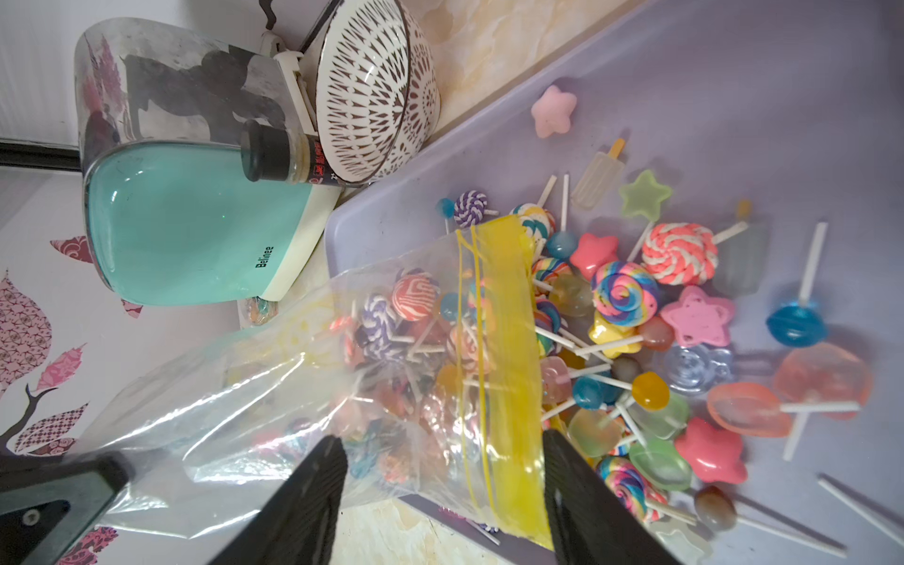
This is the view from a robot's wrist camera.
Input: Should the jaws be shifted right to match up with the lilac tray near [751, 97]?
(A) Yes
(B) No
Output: (A)
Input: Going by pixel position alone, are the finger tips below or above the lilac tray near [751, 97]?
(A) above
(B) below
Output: (B)
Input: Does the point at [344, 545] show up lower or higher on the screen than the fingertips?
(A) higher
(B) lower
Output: (B)
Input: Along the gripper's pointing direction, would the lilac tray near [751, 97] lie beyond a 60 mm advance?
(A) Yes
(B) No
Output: (A)
